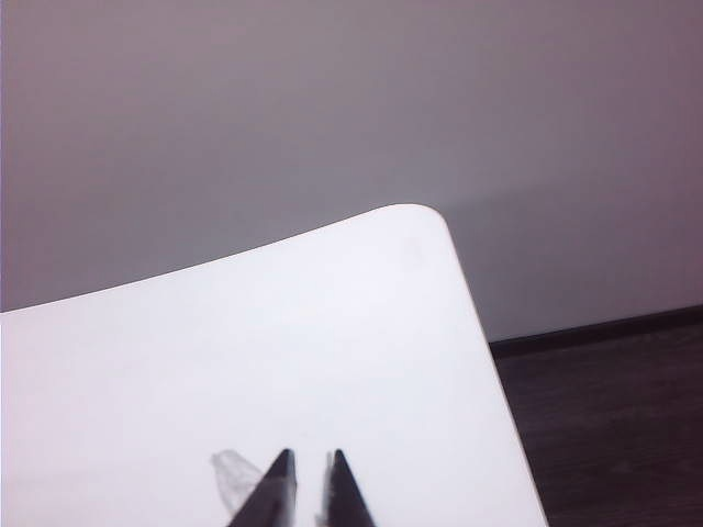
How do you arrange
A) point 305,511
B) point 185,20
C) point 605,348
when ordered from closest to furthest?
point 305,511
point 185,20
point 605,348

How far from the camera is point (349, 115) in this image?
703 millimetres

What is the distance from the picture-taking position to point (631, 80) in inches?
27.29

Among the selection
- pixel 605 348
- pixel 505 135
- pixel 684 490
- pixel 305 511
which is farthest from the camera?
pixel 605 348

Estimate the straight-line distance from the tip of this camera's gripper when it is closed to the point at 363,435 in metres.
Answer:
0.224

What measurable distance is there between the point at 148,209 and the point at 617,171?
0.744 meters

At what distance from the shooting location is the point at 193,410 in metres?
0.357

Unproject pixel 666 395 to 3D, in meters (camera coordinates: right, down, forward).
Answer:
(0.711, 0.309, 1.157)

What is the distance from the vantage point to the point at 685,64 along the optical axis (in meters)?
0.680

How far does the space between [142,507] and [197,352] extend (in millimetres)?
120

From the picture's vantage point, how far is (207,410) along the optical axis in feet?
1.161

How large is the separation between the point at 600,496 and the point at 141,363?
102.4 centimetres

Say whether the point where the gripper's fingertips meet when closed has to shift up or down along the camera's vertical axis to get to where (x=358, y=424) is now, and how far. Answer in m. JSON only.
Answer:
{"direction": "down", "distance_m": 0.065}

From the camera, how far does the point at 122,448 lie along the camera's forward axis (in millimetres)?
348

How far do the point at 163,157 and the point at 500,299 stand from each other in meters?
0.698

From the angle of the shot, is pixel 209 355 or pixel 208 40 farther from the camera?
pixel 208 40

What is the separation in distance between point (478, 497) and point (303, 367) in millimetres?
149

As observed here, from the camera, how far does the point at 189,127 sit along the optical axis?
2.266 ft

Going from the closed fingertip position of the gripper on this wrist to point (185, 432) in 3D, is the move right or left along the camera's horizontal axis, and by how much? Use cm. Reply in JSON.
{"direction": "left", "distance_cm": 11.0}

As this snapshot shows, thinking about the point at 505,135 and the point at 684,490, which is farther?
the point at 684,490

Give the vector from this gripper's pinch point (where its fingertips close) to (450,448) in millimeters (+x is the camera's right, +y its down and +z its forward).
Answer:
(63, 70, 193)

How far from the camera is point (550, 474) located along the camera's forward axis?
110.5 centimetres

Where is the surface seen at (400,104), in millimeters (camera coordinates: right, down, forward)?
(59, -219, 696)

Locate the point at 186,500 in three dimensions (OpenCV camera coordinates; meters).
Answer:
(-0.104, 0.145, 0.306)

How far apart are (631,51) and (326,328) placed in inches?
22.82

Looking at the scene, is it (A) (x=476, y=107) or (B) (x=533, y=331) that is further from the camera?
(B) (x=533, y=331)

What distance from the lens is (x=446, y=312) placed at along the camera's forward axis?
14.39 inches
